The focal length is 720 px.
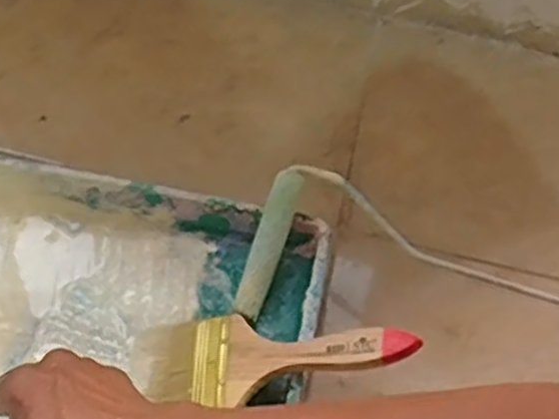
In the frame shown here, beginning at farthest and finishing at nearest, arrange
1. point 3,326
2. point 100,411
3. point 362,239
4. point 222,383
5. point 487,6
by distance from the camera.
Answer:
1. point 487,6
2. point 362,239
3. point 3,326
4. point 222,383
5. point 100,411

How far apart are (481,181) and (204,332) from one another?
11.11 inches

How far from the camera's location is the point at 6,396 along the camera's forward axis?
37.4cm

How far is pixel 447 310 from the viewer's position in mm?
566

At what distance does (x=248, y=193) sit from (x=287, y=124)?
0.072 meters

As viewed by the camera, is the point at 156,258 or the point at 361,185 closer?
the point at 156,258

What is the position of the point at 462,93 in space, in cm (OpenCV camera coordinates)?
(16.9, -10.7, 66.8)

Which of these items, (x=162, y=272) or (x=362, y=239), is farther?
(x=362, y=239)

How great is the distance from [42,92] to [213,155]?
167 mm

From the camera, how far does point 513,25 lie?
0.678 m

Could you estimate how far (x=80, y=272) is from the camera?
522mm

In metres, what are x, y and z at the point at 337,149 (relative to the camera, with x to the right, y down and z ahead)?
(0.051, -0.053, 0.635)

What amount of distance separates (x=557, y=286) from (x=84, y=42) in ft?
1.522

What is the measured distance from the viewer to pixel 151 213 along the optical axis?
538 mm

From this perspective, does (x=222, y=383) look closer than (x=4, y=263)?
Yes

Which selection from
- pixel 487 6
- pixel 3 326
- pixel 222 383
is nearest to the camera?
pixel 222 383

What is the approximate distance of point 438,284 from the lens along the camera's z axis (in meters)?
0.574

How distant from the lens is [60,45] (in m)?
0.659

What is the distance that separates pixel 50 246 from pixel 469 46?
425 mm

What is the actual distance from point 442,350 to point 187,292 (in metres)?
0.199

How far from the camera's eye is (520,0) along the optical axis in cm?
64.7

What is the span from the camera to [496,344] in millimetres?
565

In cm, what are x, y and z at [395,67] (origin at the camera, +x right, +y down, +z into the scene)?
(10.9, -13.4, 67.7)
